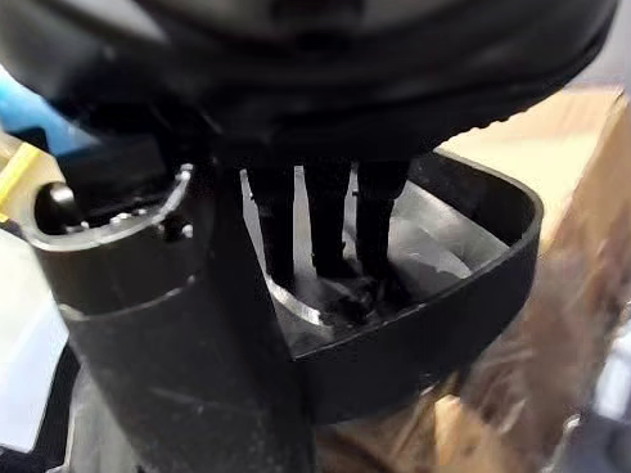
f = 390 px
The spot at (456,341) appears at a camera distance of 10.2 cm.
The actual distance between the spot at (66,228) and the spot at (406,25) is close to 5.8 cm.
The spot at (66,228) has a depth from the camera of 6.3 cm.
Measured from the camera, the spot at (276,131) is 6.0 cm away.
